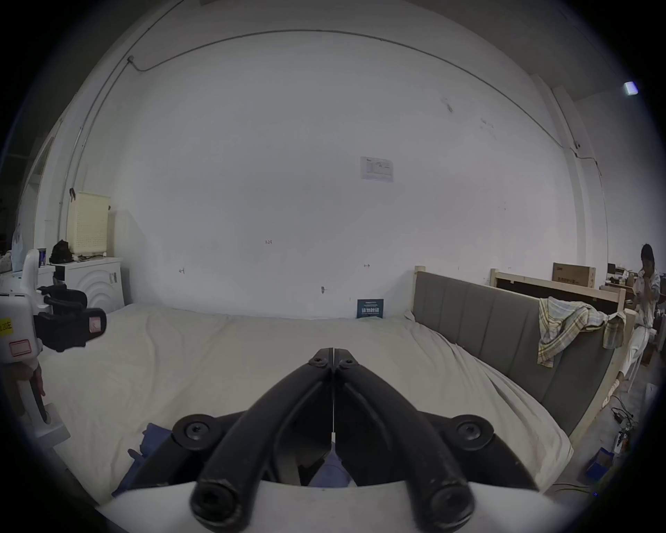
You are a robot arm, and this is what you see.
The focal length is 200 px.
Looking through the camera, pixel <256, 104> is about 103 centimetres away.
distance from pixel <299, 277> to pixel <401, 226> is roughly 73 centimetres
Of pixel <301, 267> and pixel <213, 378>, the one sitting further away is pixel <301, 267>.
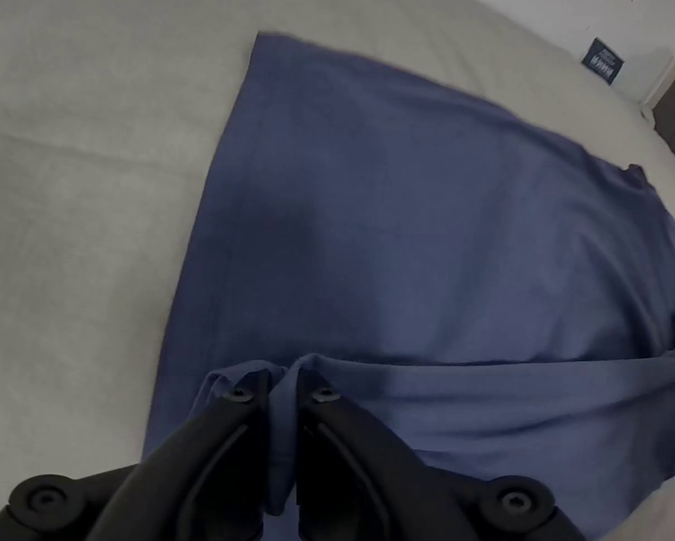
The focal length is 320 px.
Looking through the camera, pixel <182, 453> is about 6 centimetres away.
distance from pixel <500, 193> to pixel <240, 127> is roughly 19 centimetres
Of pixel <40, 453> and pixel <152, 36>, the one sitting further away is pixel <152, 36>.
